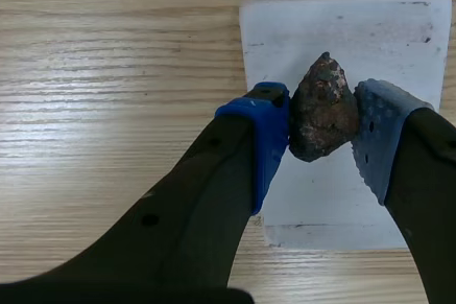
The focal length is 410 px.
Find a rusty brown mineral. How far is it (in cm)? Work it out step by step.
Position in the image: (324, 106)
Endpoints: (290, 106), (357, 108)
Span in pixels = sqrt((357 - 290)**2 + (108 - 106)**2) = 67 px
True span ~ 2.1 cm
Distance from the camera = focal length * true span / span in pixels = 410 * 2.1 / 67 = 12.9 cm
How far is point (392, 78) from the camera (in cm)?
12.0
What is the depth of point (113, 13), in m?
0.130
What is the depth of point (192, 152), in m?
0.096
